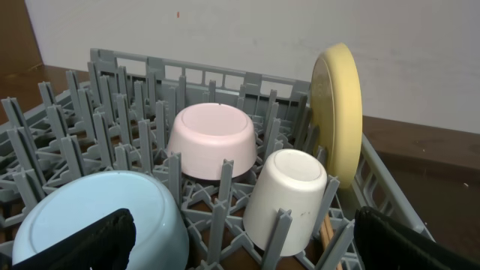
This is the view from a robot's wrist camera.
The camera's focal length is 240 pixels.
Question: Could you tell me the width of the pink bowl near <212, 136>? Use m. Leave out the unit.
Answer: 0.110

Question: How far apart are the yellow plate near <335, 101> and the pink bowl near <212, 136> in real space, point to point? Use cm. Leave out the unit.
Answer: 14.2

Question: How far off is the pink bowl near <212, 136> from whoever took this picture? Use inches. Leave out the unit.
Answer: 11.4

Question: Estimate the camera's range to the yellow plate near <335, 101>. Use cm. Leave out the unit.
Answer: 25.3

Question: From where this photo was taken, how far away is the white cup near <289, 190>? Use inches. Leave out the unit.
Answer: 8.4

